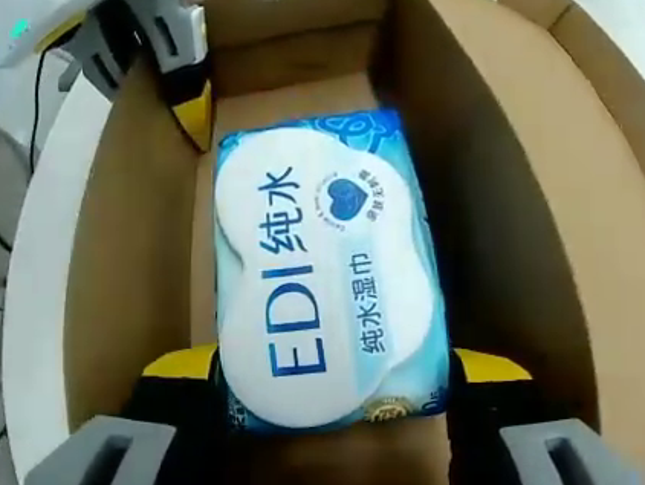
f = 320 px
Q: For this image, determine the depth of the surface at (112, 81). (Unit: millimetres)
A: 144 mm.
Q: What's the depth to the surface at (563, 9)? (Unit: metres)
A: 0.149 m.
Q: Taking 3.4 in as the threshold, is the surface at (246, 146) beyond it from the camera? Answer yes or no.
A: Yes.
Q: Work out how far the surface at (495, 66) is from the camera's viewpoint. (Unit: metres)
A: 0.100 m.
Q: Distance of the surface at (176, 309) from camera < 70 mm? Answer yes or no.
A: No.
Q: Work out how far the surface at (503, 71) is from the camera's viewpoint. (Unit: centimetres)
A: 10.1 cm.
